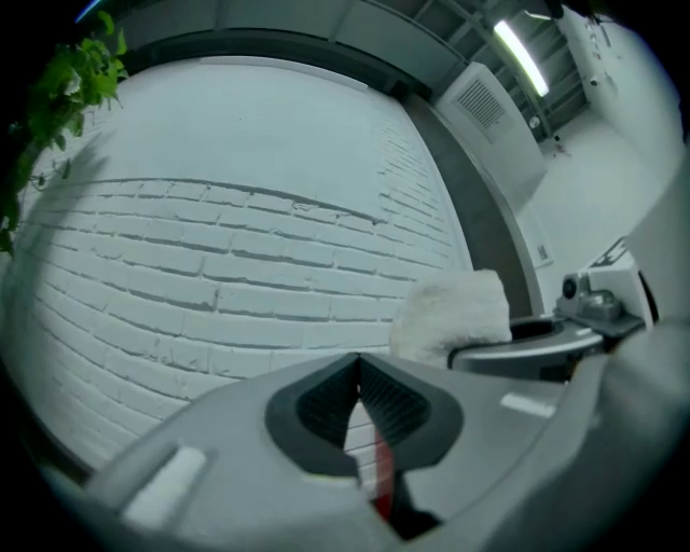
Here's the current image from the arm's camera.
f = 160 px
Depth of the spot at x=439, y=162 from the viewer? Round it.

about 0.80 meters

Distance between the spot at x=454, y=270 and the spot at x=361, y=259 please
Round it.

about 0.42 meters

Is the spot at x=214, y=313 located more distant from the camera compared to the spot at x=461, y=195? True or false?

false

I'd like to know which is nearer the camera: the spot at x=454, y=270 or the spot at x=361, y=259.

the spot at x=361, y=259

